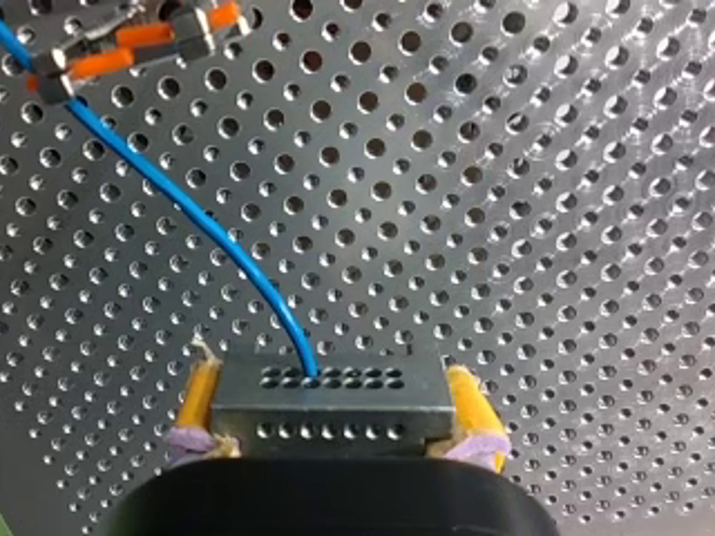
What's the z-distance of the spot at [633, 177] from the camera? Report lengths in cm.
Around 30.3cm.
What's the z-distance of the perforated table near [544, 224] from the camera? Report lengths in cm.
Around 31.6cm.
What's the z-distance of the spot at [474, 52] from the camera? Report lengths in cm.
Around 27.5cm.
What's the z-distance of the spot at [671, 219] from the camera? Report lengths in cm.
Around 31.3cm.
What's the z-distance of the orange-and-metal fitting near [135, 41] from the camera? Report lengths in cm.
Around 11.4cm.
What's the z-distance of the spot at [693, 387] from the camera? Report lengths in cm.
Around 36.1cm.
